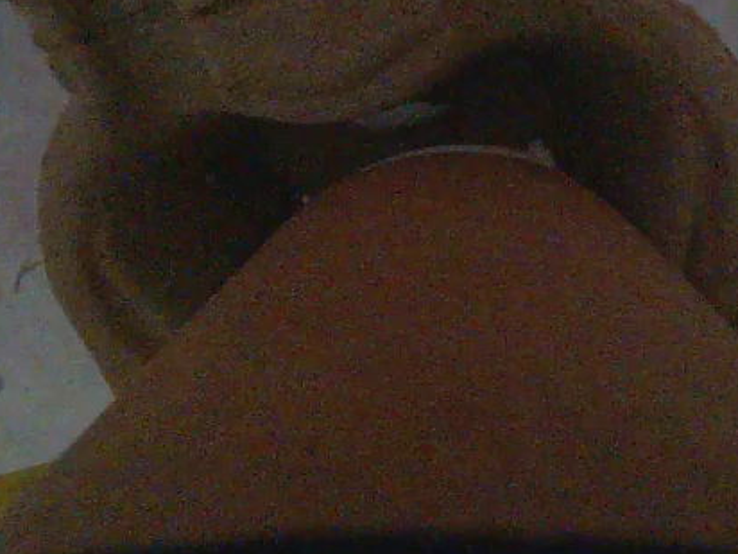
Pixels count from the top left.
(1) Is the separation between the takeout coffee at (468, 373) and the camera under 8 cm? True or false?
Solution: True
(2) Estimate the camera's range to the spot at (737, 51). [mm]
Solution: Approximately 118 mm.
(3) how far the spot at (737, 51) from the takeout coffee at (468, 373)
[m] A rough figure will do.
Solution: Close to 0.10 m.
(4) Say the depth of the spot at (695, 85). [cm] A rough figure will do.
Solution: 9 cm, roughly.
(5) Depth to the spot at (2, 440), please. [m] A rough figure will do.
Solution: Close to 0.22 m.
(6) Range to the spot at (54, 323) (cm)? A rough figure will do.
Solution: Depth: 18 cm.
